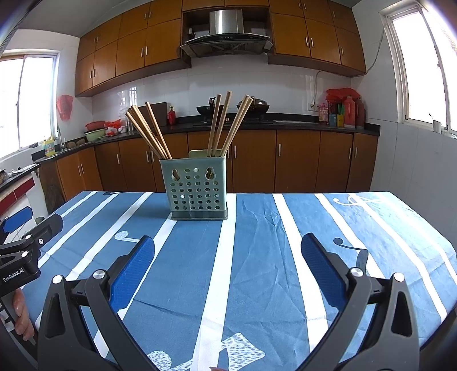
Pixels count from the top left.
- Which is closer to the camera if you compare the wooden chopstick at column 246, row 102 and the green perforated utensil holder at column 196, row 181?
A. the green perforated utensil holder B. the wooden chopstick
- B. the wooden chopstick
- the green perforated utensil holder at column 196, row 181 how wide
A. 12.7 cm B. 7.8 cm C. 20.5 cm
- A. 12.7 cm
